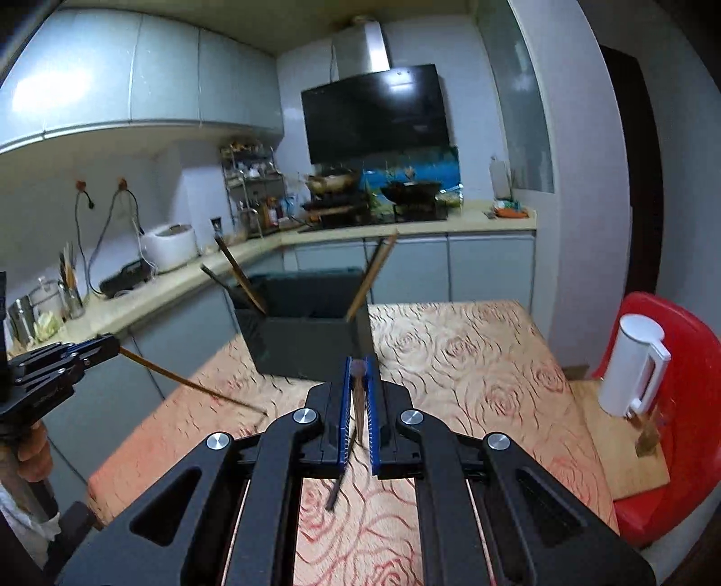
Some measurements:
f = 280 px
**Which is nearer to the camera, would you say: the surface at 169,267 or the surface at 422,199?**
surface at 169,267

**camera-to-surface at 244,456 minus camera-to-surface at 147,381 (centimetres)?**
-57.3

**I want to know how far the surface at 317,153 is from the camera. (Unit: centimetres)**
152.7

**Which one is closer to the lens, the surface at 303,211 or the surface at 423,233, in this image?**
surface at 423,233

